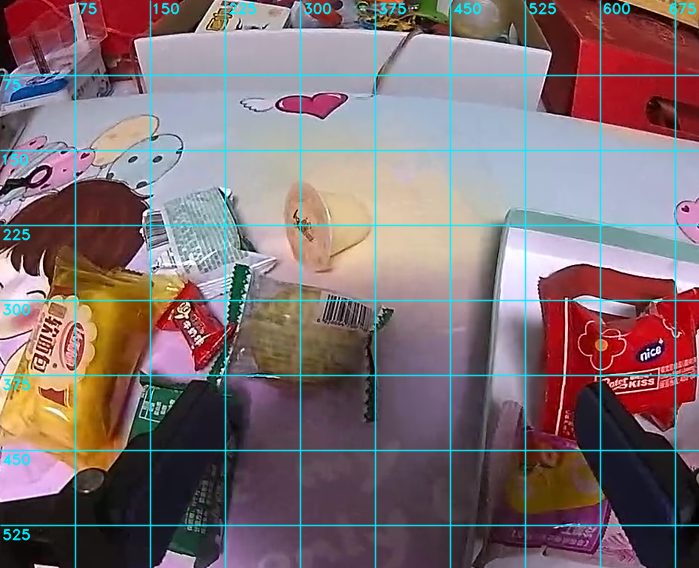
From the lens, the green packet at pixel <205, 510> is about 15.2 cm away.
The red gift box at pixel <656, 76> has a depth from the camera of 35.8 cm.
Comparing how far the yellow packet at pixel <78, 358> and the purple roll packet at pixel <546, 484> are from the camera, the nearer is the purple roll packet.
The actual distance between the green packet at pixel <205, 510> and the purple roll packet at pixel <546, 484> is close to 12.5 cm.
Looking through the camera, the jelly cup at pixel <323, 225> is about 22.7 cm away.
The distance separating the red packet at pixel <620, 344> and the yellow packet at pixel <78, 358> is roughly 21.6 cm.
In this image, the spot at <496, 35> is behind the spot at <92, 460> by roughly 24.1 cm.
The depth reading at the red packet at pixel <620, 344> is 14.6 cm.
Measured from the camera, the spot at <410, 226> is 26.4 cm away.
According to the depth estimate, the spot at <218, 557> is 15.7 cm from the camera.
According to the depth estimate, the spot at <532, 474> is 14.3 cm from the camera.
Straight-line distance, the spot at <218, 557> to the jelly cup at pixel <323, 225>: 16.3 cm.
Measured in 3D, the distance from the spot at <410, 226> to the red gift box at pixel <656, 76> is 34.7 cm.
